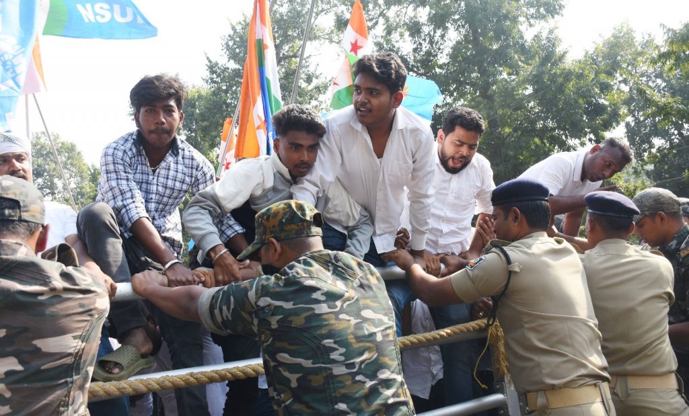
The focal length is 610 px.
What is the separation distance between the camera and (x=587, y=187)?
510 centimetres

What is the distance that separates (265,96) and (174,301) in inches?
189

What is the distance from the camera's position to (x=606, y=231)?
356cm

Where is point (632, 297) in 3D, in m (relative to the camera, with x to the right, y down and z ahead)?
(1.61, 0.50, 3.42)

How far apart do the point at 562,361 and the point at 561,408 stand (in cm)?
22

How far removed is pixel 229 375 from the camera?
2.45 meters

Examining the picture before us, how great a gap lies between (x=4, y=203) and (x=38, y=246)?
25 cm

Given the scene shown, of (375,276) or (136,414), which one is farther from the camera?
(136,414)

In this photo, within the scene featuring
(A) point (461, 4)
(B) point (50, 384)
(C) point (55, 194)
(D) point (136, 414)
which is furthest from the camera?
(C) point (55, 194)

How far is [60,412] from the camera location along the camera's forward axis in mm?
1958

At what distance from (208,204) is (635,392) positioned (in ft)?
8.28

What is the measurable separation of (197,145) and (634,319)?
22503mm

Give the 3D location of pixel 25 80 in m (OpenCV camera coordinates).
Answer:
(-3.17, -1.26, 6.07)

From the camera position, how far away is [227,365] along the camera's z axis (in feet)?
8.46

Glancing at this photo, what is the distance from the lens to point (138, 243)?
3.21m

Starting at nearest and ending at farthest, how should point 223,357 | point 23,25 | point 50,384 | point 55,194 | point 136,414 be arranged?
point 50,384 < point 223,357 < point 136,414 < point 23,25 < point 55,194

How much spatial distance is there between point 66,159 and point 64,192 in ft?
14.1

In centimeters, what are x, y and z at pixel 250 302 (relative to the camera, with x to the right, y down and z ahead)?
(-35, 35, 228)

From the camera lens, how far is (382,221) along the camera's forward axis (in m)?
3.70

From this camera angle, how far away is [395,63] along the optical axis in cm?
372

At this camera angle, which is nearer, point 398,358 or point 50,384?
point 50,384

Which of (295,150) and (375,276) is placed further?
(295,150)

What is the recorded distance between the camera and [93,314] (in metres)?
2.10
